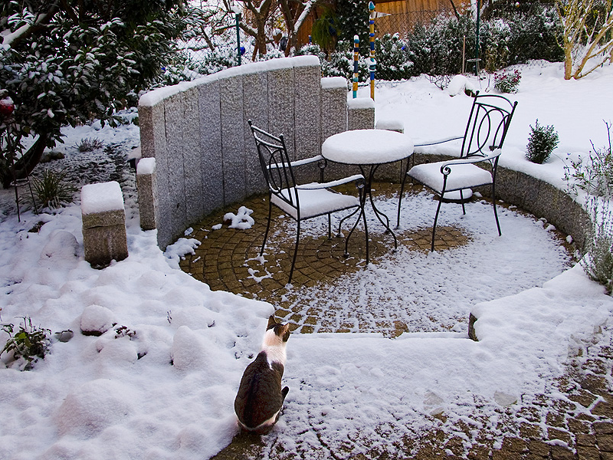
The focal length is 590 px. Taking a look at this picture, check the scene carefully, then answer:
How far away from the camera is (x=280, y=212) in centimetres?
541

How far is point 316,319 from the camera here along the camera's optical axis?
3773 mm

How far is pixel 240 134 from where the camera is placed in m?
5.49

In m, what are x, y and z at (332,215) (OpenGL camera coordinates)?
(0.23, 0.13, -5.32)

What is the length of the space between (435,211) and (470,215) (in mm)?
319

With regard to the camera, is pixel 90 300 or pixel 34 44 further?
pixel 34 44

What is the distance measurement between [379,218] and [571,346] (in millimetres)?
2143

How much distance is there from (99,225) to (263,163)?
4.00ft

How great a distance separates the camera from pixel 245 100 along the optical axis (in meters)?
5.45

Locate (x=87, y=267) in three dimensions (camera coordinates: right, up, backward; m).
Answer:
(-1.43, -0.25, -3.84)

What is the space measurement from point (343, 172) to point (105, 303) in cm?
342

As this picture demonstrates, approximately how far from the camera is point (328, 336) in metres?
3.16

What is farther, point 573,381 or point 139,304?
point 139,304

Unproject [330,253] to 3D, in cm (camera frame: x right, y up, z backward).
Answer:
(19, -19, -467)

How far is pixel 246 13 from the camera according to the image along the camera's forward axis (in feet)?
47.3

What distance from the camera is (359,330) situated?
143 inches

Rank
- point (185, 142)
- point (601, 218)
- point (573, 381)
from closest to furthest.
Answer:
point (573, 381) → point (601, 218) → point (185, 142)

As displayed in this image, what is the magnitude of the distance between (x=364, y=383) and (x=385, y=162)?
2.24 m

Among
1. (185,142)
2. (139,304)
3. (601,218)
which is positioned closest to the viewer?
(139,304)

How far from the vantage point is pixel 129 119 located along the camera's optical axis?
7.55m

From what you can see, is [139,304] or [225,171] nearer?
[139,304]

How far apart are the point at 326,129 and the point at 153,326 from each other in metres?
3.46

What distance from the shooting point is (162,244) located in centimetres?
463
